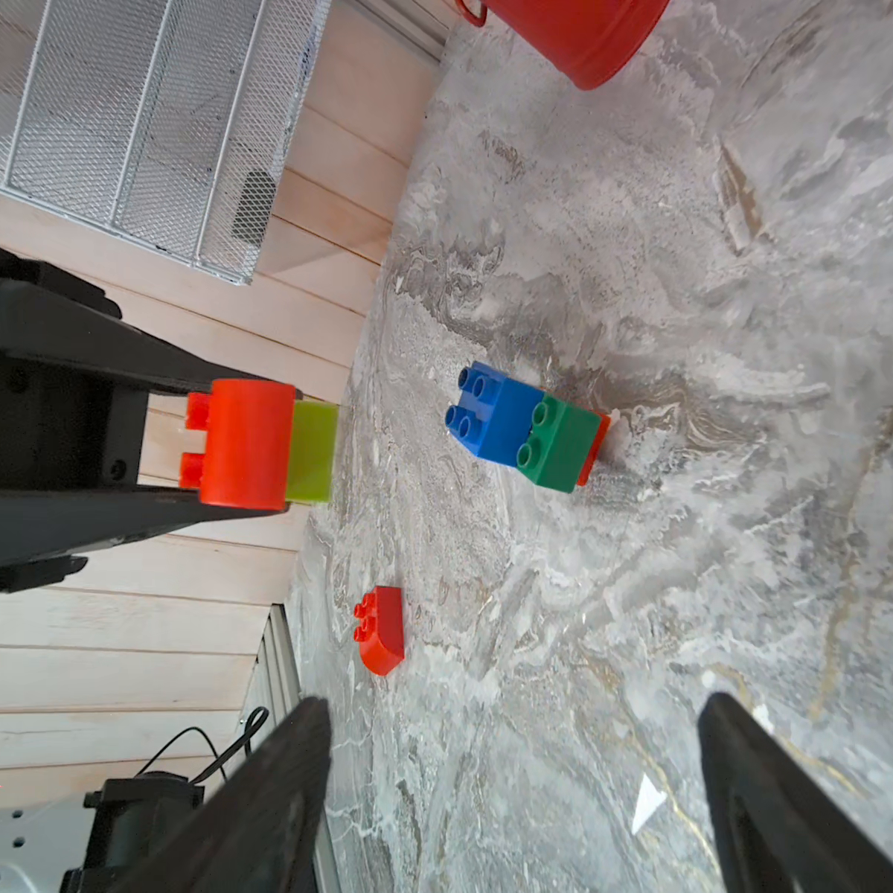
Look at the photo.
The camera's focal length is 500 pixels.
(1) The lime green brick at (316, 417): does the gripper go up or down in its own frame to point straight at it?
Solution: It's up.
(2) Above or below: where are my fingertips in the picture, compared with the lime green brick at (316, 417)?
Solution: The fingertips appear below the lime green brick at (316, 417) in the picture.
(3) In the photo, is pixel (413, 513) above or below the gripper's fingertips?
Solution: Pixel (413, 513) appears above the gripper's fingertips in the photo.
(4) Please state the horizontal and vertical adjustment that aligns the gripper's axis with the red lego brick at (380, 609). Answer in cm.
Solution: It's 9.9 centimetres left and 16.6 centimetres down in the gripper's frame.
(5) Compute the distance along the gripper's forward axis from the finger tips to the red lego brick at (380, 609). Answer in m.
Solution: Roughly 0.200 metres.
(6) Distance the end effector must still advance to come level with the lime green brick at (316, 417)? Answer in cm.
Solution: Around 8.4 centimetres to go.
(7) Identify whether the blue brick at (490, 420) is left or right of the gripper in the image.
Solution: Looks like left.
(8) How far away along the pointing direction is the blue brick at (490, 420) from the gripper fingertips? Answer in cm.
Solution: The blue brick at (490, 420): 11.9 centimetres.
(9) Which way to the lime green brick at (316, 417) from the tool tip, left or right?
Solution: left
